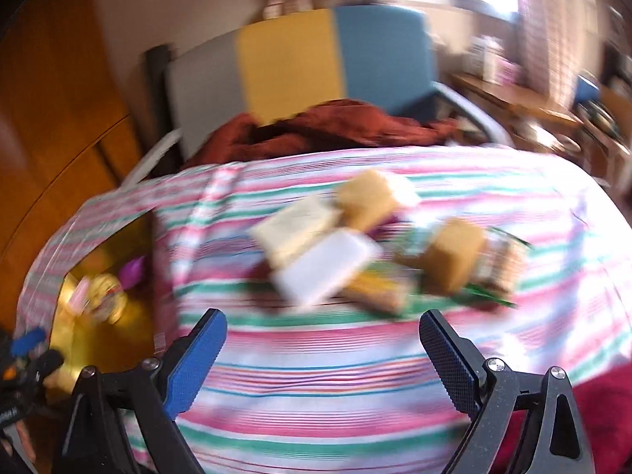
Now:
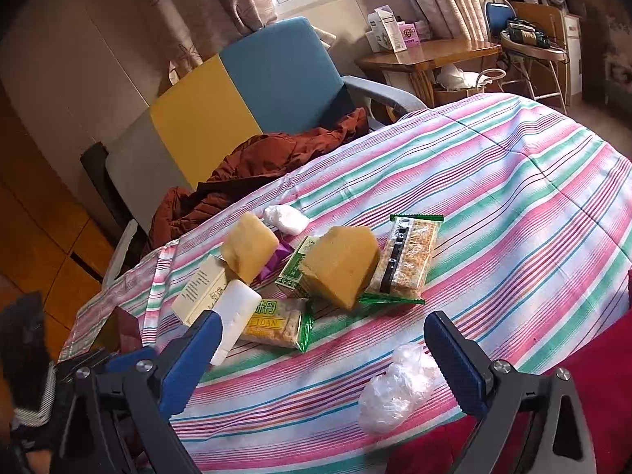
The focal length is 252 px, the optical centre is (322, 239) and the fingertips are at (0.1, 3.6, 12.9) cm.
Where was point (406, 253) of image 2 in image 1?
[503, 262]
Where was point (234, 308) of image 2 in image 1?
[350, 256]
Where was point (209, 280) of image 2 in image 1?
[315, 217]
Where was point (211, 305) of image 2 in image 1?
[308, 244]
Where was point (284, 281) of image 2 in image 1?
[394, 246]
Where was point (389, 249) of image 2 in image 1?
[491, 253]
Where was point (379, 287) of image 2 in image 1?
[485, 282]
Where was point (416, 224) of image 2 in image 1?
[511, 242]
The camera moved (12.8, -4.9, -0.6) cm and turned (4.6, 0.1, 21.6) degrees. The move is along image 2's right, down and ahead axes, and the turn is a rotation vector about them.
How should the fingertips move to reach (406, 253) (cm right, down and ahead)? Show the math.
Same point in image 1: (503, 262)
Lens distortion: too large to triangulate
Depth by eye ≈ 23.9 cm
Right of the camera ≈ 8.3 cm
Down from the camera ≈ 1.4 cm
From the fingertips = (right, down, depth) − fingertips = (8.3, 1.4, 23.9) − (0.1, 3.6, 12.9) = (8.2, -2.2, 11.0) cm
Between the fingers? no
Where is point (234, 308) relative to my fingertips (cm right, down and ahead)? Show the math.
Same point in image 1: (350, 256)
Lens distortion: small
With the camera's turn undone = (350, 256) rotated by (-4.6, -0.1, -21.6) degrees = (358, 264)
Shift in x = 358 − 234 = 124 px
Pixels from centre = 358 − 322 = 36 px
Depth = (focal length × move right − pixels from centre × move ahead) / shift = (252 × 12.8 − 36 × (-0.6)) / 124 = (3225.6 − (-21.6)) / 124 = 3247.2 / 124 = 26.2 cm
Right of the camera ≈ -9.8 cm
Down from the camera ≈ 7.7 cm
From the fingertips = (right, down, depth) − fingertips = (-9.8, 7.7, 26.2) − (0.1, 3.6, 12.9) = (-9.9, 4.1, 13.3) cm
Between the fingers? no
